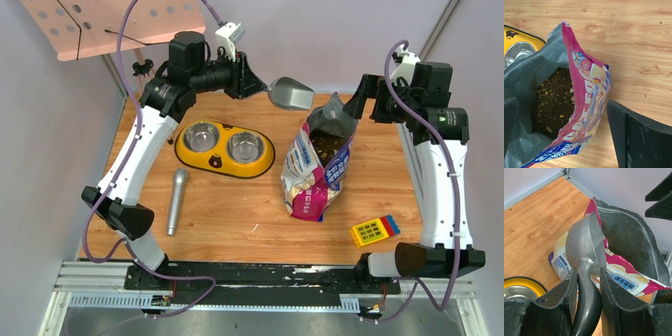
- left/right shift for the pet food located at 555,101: Left 26 millimeters
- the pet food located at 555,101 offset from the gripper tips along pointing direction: 133 millimeters
